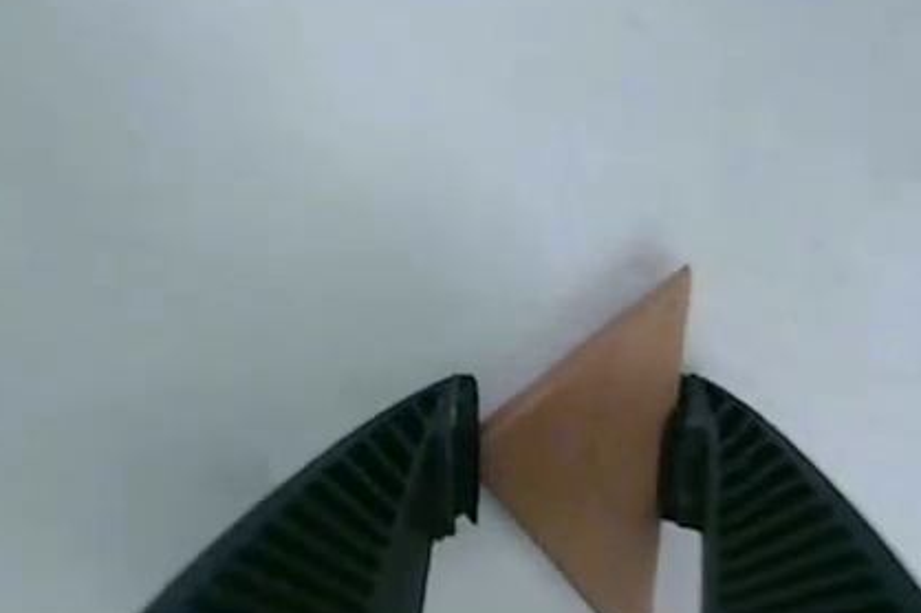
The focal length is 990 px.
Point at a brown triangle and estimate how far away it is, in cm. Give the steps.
Location: (573, 442)
Edges: (484, 443), (656, 464)
Span in pixels = sqrt((656 - 484)^2 + (464 - 443)^2) = 173 px
Real span ≈ 2.1 cm
Distance from the camera = focal length * real span / span in pixels = 990 * 2.1 / 173 = 12.0 cm
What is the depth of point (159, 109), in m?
0.113
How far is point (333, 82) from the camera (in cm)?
11.2
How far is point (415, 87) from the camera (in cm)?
11.2
